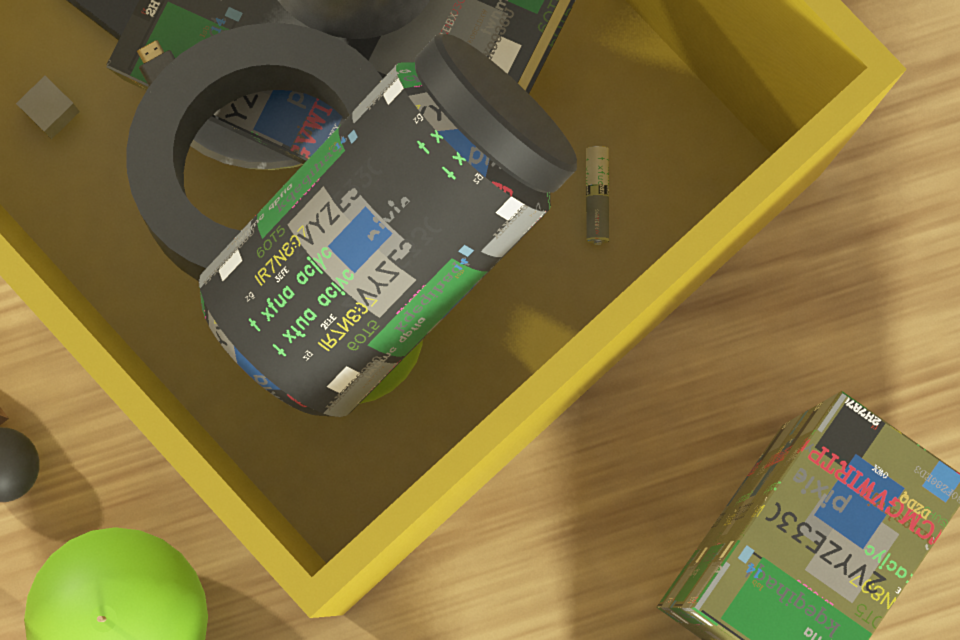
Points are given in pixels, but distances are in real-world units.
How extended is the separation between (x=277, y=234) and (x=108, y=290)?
0.226 metres

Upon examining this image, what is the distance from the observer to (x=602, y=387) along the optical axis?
3.545 ft

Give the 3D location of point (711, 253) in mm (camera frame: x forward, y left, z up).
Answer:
(899, -89, 25)

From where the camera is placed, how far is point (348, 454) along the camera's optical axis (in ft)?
3.522

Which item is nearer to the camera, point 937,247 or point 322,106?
point 322,106

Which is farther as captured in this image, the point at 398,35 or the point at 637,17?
the point at 637,17

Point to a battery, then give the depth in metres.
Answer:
[597, 194], 1.078 metres

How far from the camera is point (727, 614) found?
2.932ft

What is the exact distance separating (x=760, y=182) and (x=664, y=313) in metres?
0.170

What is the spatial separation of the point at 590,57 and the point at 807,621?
12.63 inches

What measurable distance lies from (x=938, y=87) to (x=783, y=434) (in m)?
0.190

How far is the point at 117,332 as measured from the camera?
3.543 ft

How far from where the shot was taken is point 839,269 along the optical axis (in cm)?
108.7

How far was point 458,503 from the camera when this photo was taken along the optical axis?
1023mm

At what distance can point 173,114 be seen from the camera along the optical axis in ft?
3.205

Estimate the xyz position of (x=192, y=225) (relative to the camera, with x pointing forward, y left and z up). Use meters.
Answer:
(0.959, 0.118, 0.039)

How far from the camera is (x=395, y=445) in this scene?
1.074 meters

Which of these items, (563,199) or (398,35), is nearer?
(398,35)

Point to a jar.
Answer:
(385,228)
